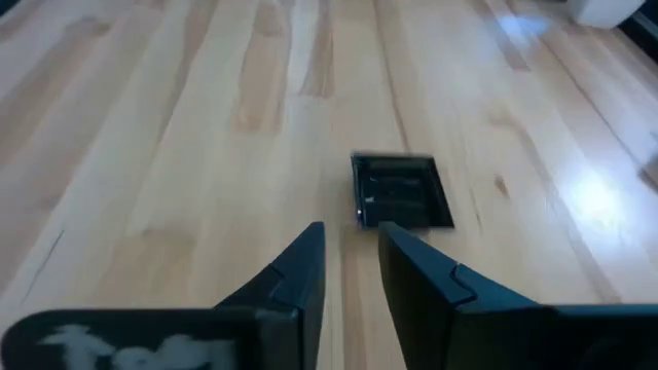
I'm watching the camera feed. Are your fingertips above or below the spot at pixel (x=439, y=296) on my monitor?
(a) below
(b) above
(b) above
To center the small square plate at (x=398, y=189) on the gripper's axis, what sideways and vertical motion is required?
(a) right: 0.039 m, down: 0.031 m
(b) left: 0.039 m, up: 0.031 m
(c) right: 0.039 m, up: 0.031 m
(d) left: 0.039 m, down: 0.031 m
(a) right: 0.039 m, down: 0.031 m
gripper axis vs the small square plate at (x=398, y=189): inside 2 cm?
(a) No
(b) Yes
(a) No
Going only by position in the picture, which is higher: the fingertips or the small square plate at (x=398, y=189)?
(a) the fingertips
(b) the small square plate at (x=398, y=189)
(b) the small square plate at (x=398, y=189)
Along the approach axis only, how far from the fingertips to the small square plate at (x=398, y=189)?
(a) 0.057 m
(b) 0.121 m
(b) 0.121 m
